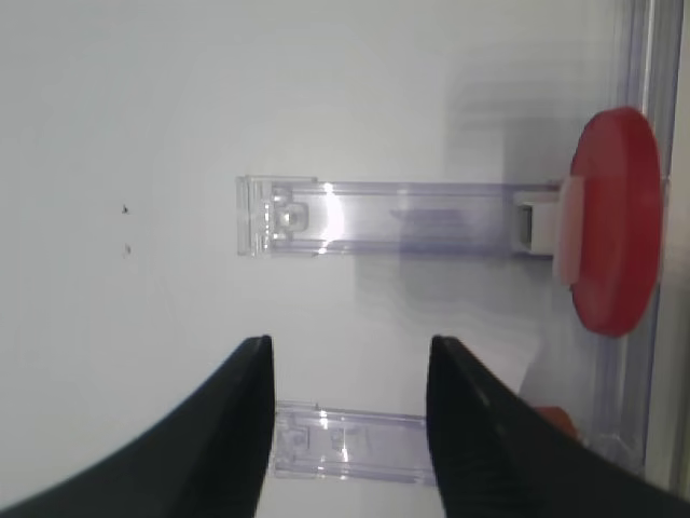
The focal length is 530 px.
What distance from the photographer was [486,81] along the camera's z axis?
0.766ft

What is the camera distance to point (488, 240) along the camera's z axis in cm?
24.1

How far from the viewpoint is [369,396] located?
0.260 m

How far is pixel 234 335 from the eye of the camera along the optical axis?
10.53 inches

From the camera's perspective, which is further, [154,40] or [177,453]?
[154,40]

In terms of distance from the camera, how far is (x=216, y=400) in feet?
0.286

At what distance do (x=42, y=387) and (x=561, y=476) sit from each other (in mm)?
298

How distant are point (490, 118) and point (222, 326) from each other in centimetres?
16.3

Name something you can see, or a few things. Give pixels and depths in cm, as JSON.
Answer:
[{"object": "standing tomato slice", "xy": [615, 221], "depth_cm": 16.2}]

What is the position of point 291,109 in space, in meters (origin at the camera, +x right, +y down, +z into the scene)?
(-0.026, -0.059, 0.249)

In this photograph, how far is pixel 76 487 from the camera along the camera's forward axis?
63 millimetres

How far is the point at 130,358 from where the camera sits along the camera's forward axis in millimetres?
278

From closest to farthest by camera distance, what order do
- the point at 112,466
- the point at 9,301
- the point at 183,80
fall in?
the point at 112,466, the point at 183,80, the point at 9,301

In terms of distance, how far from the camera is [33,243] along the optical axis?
10.99 inches

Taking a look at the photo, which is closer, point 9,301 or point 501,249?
point 501,249

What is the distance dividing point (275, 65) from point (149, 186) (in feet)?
0.286

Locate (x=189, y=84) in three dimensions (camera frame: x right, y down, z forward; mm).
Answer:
(-76, -72, 256)
